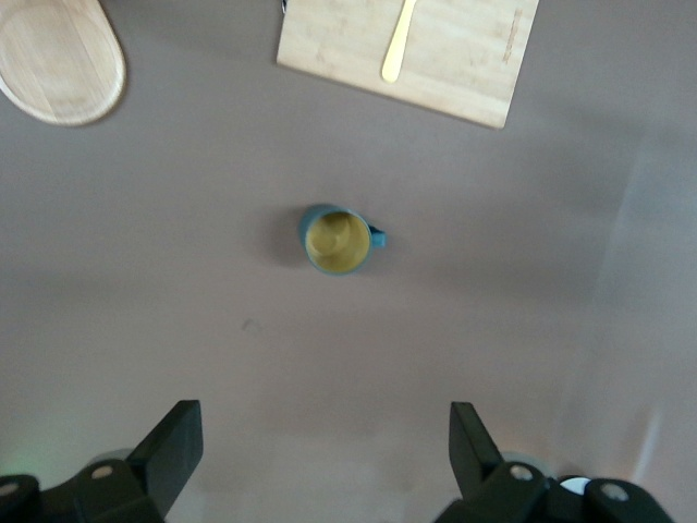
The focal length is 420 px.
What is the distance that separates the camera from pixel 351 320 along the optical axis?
64.1 cm

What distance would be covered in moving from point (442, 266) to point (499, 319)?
0.475ft

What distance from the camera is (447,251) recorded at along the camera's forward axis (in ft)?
2.135

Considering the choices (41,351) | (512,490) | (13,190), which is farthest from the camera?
(41,351)

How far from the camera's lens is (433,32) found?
1.817 feet

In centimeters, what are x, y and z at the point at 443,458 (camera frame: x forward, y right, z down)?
(74.2, 16.3, 33.9)

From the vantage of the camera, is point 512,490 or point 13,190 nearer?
point 512,490

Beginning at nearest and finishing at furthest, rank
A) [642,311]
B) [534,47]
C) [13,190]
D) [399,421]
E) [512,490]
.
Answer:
[512,490] → [13,190] → [534,47] → [399,421] → [642,311]

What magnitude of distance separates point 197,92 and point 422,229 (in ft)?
1.166

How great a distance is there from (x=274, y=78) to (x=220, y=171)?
138mm

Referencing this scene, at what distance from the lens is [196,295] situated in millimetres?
580

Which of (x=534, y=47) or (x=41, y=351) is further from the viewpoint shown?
(x=534, y=47)

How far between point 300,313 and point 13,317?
0.366 metres

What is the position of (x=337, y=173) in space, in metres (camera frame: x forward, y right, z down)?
(0.585, -0.020, -0.128)

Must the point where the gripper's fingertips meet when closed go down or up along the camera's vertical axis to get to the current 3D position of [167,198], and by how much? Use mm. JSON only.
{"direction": "up", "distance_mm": 149}

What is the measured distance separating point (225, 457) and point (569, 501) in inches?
25.35

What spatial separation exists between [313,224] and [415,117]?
20.9 cm

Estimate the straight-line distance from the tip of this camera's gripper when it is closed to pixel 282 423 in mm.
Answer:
532

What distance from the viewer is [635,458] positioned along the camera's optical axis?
85.5 cm

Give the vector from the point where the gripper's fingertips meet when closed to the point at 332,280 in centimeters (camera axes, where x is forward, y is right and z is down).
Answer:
(45.5, -1.8, -4.1)

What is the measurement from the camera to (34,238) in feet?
1.701

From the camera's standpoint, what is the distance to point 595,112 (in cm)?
65.3

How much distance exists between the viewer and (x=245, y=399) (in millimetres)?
631

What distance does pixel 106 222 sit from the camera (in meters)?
0.533

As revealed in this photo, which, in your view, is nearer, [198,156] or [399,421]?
[198,156]

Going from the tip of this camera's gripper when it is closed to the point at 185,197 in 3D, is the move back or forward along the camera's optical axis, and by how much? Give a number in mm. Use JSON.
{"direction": "forward", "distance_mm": 383}

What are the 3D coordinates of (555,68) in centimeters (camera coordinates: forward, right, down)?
(62.2, 30.3, -29.4)
